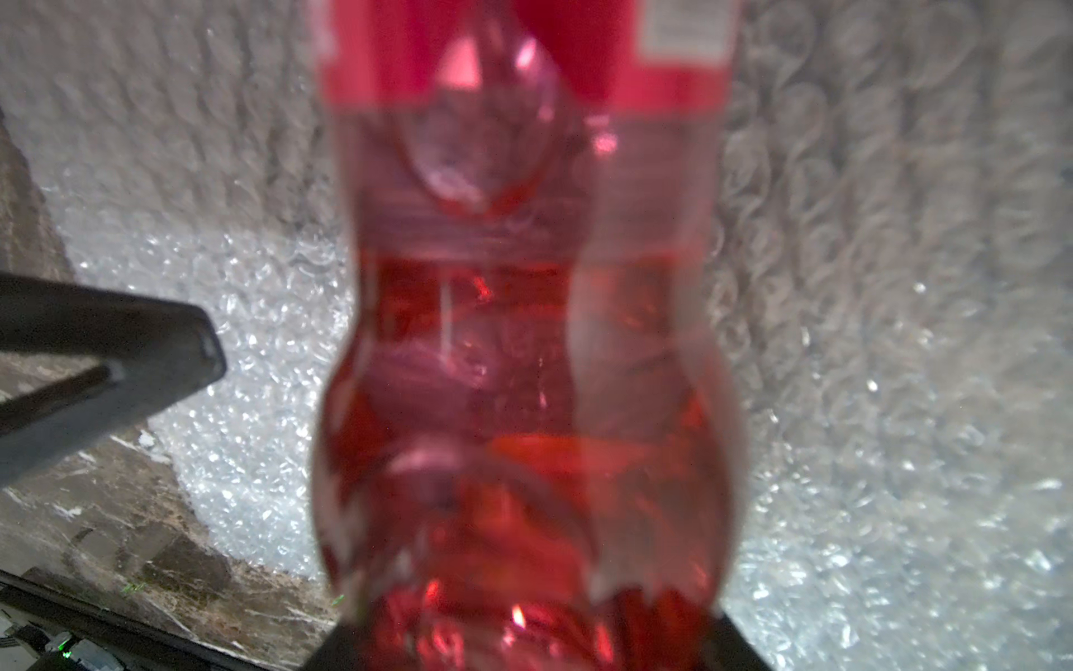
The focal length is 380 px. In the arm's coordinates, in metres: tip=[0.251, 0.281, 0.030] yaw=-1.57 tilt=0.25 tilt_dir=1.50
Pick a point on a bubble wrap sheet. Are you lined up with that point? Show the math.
Bubble wrap sheet: at (892, 275)
Spot straight below the gripper: (553, 487)
Offset right in the picture ≈ 0.062 m
Offset up in the picture ≈ 0.067 m
Picture right, in the arm's axes = (cos(yaw), sin(yaw)) = (cos(-1.57), sin(-1.57)) = (0.001, -1.000)
Picture up, in the arm's axes = (-sin(yaw), cos(yaw)) = (1.000, 0.001)
Move = offset right × picture right + offset up × picture up = 0.062 × (0.001, -1.000) + 0.067 × (1.000, 0.001) = (0.067, -0.062) m
Goal = tip + move = (0.251, 0.281) + (0.067, -0.062) = (0.318, 0.219) m
Length of the move = √(0.067² + (-0.062)²) = 0.091 m
Lined up (within 0.02 m)? 0.091 ≥ 0.02, so no
